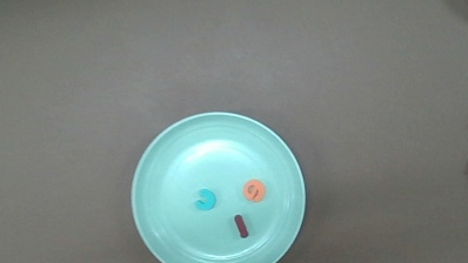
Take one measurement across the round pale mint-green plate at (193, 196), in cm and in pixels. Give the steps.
Actual size ≈ 19.8 cm
Opposite edges: (132, 198), (305, 198)
Size in pixels = 305 - 132 = 173 px
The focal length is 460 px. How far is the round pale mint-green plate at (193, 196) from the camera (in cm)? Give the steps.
Distance from the camera = focal length × actual size / size in pixels = 460 × 19.8 / 173 = 52.6 cm
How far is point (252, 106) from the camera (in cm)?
53.2
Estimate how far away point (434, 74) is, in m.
0.523
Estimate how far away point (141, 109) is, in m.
0.536
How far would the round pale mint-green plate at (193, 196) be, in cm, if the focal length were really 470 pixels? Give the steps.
Distance from the camera = focal length × actual size / size in pixels = 470 × 19.8 / 173 = 53.8 cm
